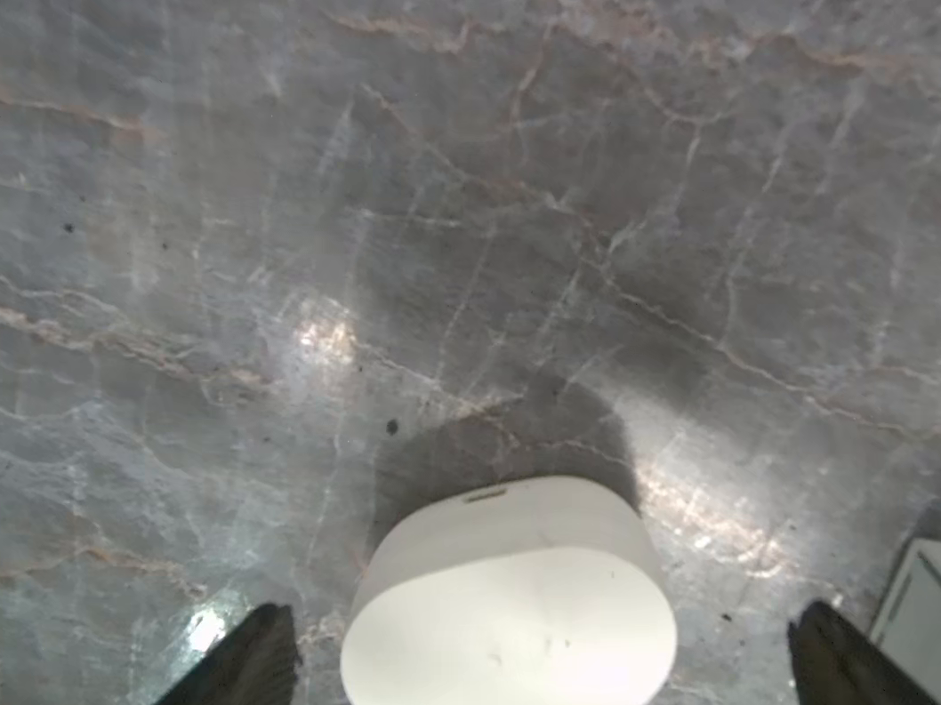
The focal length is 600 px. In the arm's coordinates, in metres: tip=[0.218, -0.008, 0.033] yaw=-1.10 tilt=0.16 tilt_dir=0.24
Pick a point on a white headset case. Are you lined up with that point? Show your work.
White headset case: pixel (507, 652)
Going straight down, the gripper lands at: (537, 592)
Gap right in the picture ≈ -0.006 m
Gap up in the picture ≈ -0.012 m
Picture right, in the arm's axes = (cos(yaw), sin(yaw)) = (cos(-1.10), sin(-1.10)) = (0.454, -0.891)
Picture up, in the arm's axes = (-sin(yaw), cos(yaw)) = (0.891, 0.454)
Move = gap right × picture right + gap up × picture up = -0.006 × (0.454, -0.891) + (-0.012) × (0.891, 0.454) = (-0.013, 0.000) m
Target = tip + move = (0.218, -0.008) + (-0.013, 0.000) = (0.205, -0.008) m
Distance to move = √((-0.013)² + 0.000²) = 0.013 m
Lined up (within 0.02 m)? 0.013 < 0.02, so yes
